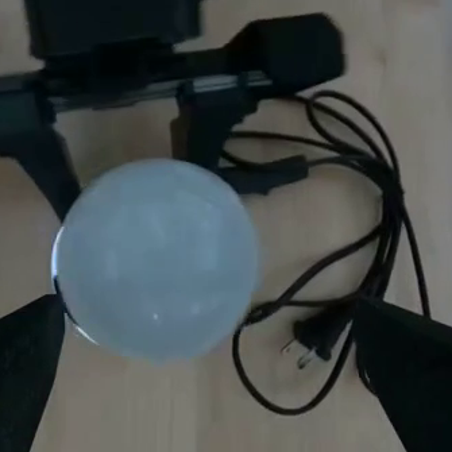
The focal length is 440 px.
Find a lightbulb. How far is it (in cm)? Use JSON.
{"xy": [154, 261], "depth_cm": 11.6}
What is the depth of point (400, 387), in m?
0.09
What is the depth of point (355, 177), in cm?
27.8
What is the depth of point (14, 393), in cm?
7.9
